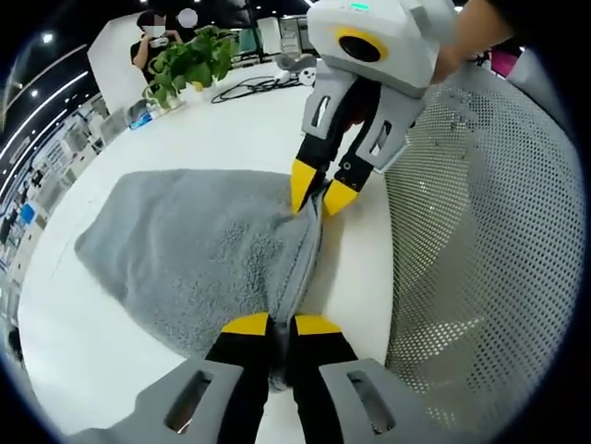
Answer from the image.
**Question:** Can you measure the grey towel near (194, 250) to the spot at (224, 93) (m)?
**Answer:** Around 0.668 m

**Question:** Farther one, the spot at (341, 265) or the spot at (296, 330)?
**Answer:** The spot at (341, 265)

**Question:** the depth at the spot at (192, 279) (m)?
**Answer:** Around 0.132 m

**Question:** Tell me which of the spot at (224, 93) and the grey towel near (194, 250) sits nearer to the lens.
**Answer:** The grey towel near (194, 250)

